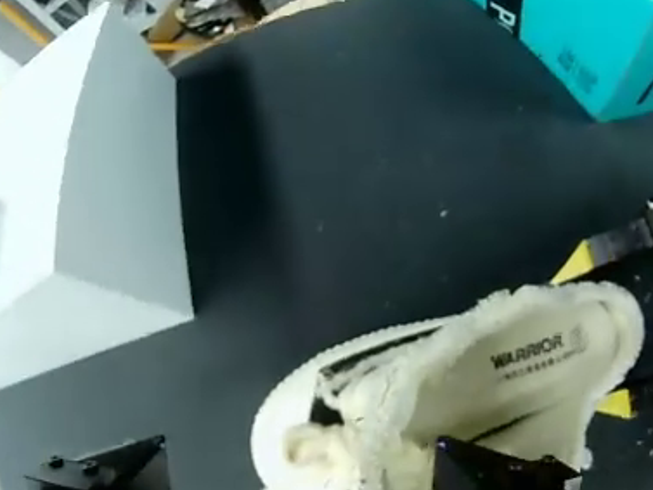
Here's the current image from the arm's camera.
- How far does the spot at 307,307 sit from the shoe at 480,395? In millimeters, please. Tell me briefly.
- About 133 millimeters, straight-line.
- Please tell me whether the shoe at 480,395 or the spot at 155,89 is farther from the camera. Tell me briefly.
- The spot at 155,89 is farther.
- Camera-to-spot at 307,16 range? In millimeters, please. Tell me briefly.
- About 375 millimeters from the camera.
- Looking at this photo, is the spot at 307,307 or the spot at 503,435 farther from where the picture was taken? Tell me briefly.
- The spot at 307,307, I'd say.
